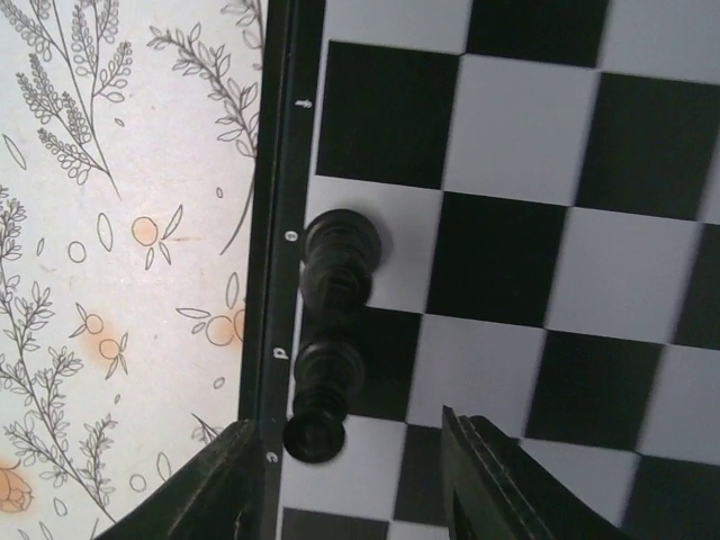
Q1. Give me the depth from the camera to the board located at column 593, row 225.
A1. Approximately 4.7 inches.

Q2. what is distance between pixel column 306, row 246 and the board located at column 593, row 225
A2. Approximately 2.8 inches.

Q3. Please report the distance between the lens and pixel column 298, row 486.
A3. Approximately 5.4 inches.

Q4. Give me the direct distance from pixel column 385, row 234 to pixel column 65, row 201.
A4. Approximately 3.8 inches.

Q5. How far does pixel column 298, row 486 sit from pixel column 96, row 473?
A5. Approximately 2.9 inches.

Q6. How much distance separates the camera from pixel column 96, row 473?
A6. Approximately 6.2 inches.

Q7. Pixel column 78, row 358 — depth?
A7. Approximately 5.9 inches.

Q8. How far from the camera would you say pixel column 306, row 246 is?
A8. Approximately 4.6 inches.

